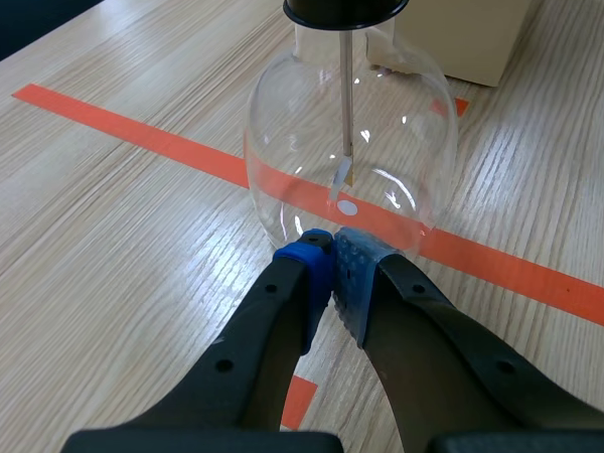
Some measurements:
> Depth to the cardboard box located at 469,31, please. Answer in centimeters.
25.5 cm
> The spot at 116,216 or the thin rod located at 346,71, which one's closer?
the thin rod located at 346,71
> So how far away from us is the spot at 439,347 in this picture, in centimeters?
8.4 cm
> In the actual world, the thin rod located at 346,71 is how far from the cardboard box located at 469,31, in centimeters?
17.7 cm
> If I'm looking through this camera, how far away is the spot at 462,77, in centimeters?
27.8 cm
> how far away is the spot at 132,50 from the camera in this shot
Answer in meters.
0.353 m
